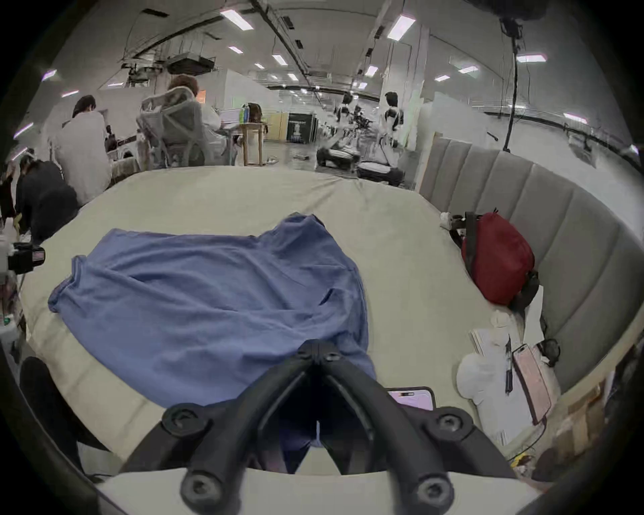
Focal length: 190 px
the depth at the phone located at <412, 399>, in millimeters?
The phone located at <412, 399> sits about 166 millimeters away.
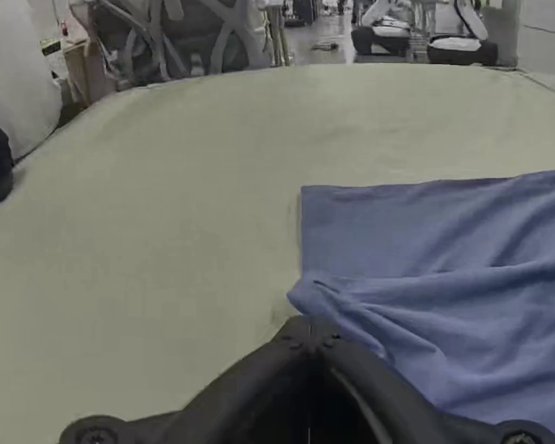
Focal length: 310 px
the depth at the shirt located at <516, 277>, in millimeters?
The shirt located at <516, 277> sits about 202 millimeters away.
